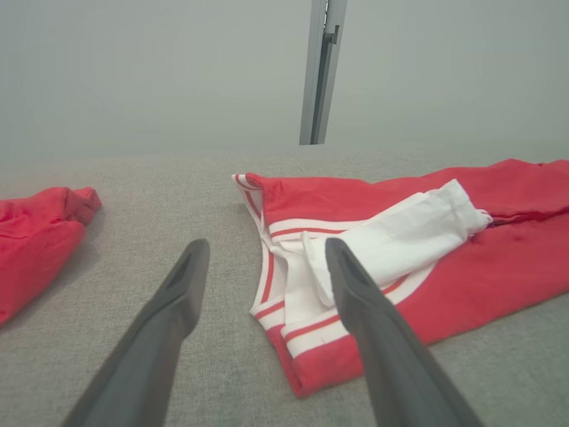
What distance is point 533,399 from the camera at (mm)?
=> 143 millimetres
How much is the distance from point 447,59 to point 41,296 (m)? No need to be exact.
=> 0.84 metres
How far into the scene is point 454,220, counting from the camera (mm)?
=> 189 millimetres
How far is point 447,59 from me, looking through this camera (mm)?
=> 687 millimetres
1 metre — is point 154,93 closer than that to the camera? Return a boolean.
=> True
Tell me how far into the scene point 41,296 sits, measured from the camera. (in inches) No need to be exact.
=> 7 inches
